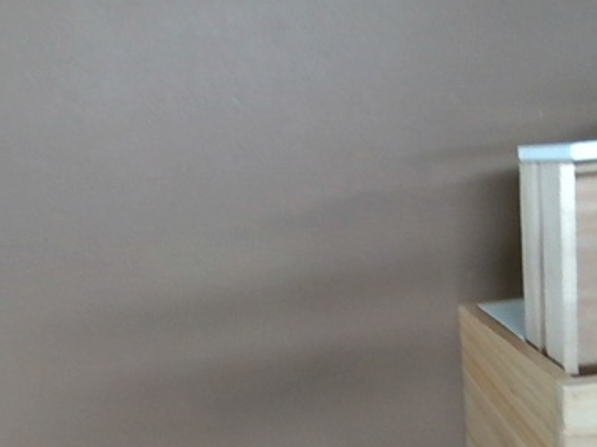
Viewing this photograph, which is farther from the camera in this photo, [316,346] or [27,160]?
[316,346]

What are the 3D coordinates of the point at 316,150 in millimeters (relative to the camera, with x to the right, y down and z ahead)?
(14, -63, 580)

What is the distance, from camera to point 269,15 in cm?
56.2

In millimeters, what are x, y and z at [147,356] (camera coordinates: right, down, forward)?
(-141, 124, 588)

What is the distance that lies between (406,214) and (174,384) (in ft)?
0.87

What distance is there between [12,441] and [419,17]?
0.54 m

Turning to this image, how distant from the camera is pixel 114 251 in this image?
0.57 meters

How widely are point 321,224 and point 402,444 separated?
0.23 meters

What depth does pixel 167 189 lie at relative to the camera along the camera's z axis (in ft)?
1.87

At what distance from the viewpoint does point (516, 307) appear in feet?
1.96

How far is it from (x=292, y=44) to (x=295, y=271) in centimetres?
19.7

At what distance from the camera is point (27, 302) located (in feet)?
1.86

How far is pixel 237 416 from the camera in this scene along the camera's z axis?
604 mm

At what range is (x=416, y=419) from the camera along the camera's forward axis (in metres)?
0.62

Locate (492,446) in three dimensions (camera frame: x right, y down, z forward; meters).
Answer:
(0.163, 0.189, 0.553)

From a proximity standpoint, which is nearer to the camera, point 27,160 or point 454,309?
point 27,160

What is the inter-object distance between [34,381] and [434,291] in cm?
38.4

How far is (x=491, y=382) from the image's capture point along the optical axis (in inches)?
21.43

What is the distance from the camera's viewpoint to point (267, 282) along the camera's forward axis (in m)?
0.59

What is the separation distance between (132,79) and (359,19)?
0.651 feet
